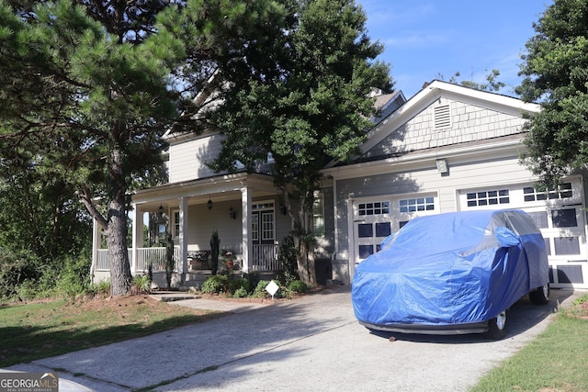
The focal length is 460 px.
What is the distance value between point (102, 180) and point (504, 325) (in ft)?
39.8

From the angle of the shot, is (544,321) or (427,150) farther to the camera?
(427,150)

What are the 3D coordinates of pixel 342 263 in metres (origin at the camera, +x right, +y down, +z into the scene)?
(1.50, 2.08, 14.26)

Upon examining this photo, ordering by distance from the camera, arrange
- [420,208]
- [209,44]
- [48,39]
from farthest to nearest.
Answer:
1. [420,208]
2. [209,44]
3. [48,39]

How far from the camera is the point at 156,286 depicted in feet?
54.5

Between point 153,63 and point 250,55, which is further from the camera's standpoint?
point 250,55

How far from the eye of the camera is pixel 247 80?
13.2 metres

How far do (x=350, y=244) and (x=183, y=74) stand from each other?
7012mm

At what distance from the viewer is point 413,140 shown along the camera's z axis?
45.0ft

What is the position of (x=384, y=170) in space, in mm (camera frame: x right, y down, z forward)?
(2695, -766, 13680)

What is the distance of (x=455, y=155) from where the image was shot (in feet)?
40.6

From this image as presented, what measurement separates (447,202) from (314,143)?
407 centimetres

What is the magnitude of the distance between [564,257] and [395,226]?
14.3ft

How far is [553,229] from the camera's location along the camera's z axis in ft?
36.6

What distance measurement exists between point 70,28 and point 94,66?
1154mm

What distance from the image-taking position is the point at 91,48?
886cm

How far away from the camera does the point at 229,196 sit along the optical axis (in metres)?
17.9

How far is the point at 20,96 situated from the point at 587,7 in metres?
12.0

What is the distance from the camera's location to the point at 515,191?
464 inches

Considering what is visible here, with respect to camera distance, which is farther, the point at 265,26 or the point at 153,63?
the point at 265,26

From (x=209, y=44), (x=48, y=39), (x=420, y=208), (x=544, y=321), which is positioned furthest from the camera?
(x=420, y=208)

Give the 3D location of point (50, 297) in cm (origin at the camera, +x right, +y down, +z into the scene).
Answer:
(-822, 345, 1555)

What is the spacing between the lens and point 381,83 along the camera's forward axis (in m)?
13.3
